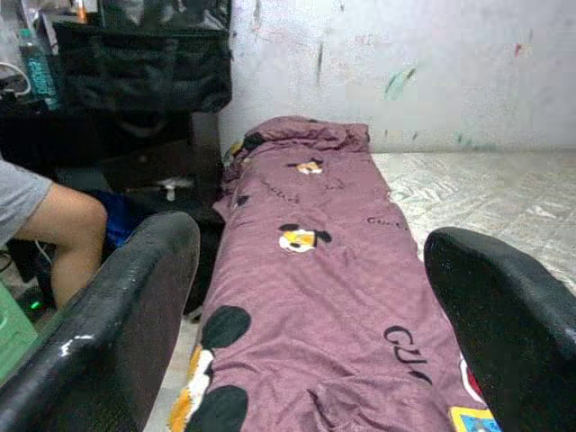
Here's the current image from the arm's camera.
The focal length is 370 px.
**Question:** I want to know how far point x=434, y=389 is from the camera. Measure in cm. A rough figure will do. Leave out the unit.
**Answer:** 45

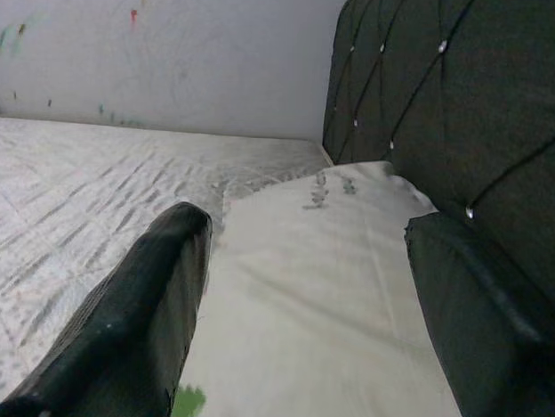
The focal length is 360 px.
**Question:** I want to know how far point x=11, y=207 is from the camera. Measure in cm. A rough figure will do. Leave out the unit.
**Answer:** 71

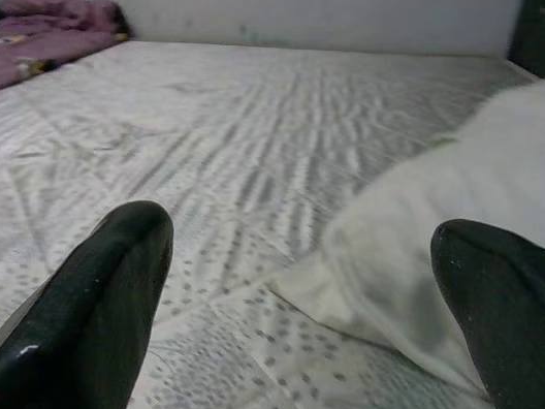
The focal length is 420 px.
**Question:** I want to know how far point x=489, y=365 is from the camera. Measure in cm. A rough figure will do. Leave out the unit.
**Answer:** 8

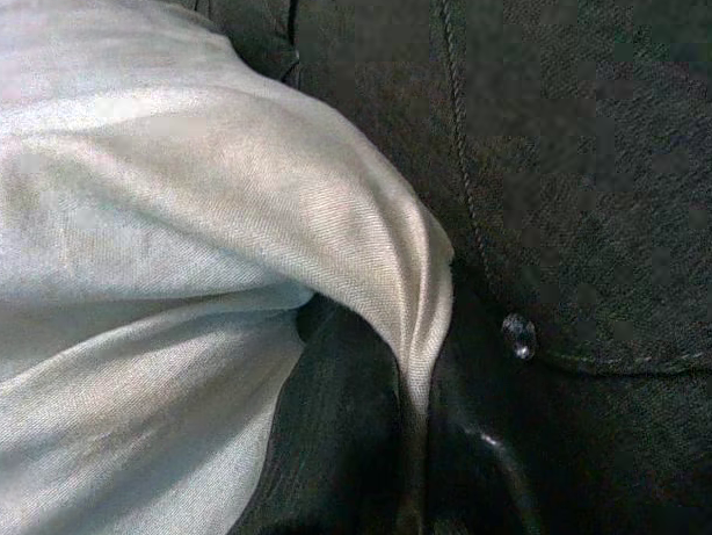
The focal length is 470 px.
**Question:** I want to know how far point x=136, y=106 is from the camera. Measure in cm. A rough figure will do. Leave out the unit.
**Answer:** 9

